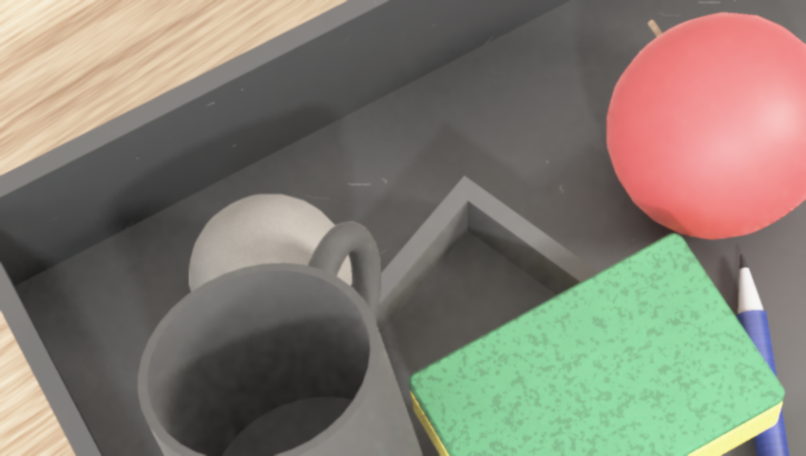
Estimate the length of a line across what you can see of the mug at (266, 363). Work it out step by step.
Actual size ≈ 7.6 cm
Edge pixels: (138, 391), (382, 339)
Size in the image = sqrt((382 - 138)^2 + (391 - 339)^2) = 249 px
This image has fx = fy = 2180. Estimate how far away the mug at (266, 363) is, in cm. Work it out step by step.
Distance from the camera = focal length * actual size / size in the image = 2180 * 7.6 / 249 = 66.5 cm
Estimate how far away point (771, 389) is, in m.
0.705
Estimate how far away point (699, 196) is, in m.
0.736
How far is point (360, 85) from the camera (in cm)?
79.8
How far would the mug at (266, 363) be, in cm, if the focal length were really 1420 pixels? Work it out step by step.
Distance from the camera = focal length * actual size / size in the image = 1420 * 7.6 / 249 = 43.3 cm
